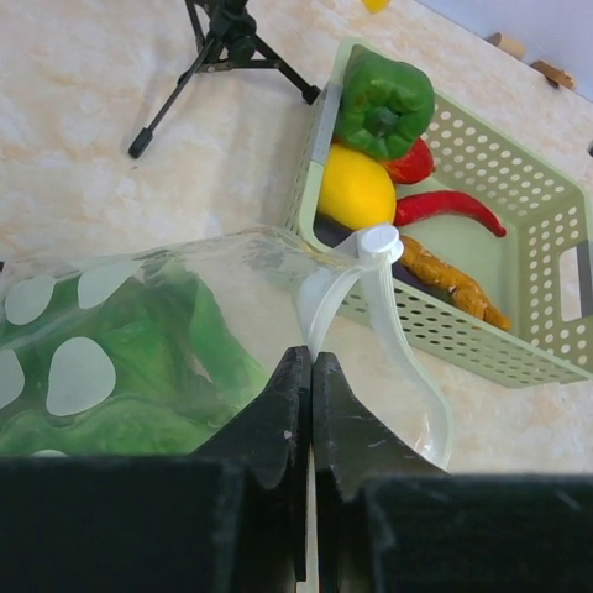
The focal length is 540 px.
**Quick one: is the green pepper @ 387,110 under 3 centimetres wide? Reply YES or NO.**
NO

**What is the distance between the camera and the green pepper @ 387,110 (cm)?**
38.7

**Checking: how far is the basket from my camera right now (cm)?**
40.9

